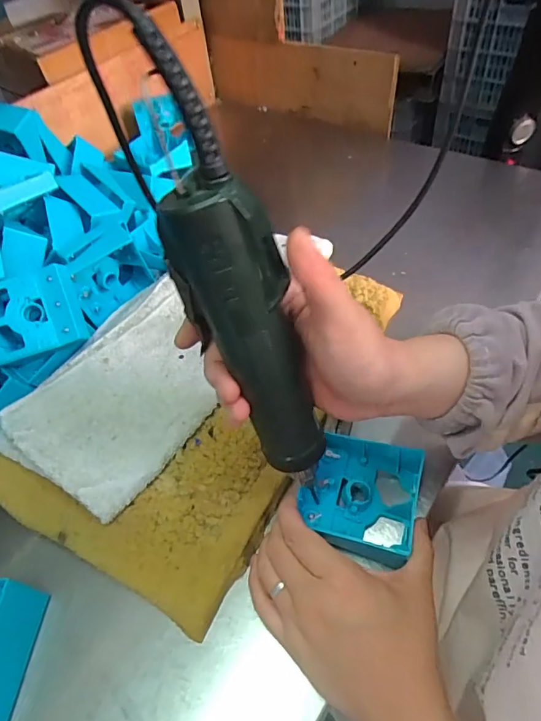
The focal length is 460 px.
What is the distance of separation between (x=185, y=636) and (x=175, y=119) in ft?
2.398

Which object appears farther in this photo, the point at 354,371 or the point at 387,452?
the point at 387,452

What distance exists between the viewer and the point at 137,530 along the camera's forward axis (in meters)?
0.358

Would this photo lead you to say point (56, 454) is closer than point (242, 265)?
No

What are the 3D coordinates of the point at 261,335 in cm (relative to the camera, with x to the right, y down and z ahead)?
(-0.5, -1.3, 23.5)

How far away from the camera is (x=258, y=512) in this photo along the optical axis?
0.361m

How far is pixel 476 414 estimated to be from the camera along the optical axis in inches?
10.94

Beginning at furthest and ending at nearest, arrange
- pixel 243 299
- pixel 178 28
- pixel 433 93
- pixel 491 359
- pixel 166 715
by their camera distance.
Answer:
1. pixel 433 93
2. pixel 178 28
3. pixel 166 715
4. pixel 491 359
5. pixel 243 299

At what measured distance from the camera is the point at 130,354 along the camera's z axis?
1.493ft

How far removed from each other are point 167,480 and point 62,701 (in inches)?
6.19

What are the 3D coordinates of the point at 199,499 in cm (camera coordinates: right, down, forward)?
(-5.7, 11.2, 37.2)

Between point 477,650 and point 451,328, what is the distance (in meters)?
0.220

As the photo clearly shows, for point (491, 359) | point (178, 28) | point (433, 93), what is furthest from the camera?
point (433, 93)

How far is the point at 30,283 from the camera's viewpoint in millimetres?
459

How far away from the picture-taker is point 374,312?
488mm

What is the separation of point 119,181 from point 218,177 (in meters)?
0.461

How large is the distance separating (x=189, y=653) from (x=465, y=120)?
1835mm

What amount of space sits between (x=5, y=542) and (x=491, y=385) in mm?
383

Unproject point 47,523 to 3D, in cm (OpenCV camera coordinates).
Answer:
(-18.0, 13.2, 37.4)

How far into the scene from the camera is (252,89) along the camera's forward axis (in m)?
0.829

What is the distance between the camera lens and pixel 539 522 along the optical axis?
275 millimetres

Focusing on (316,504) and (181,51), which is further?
(181,51)

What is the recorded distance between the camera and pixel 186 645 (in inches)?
12.84
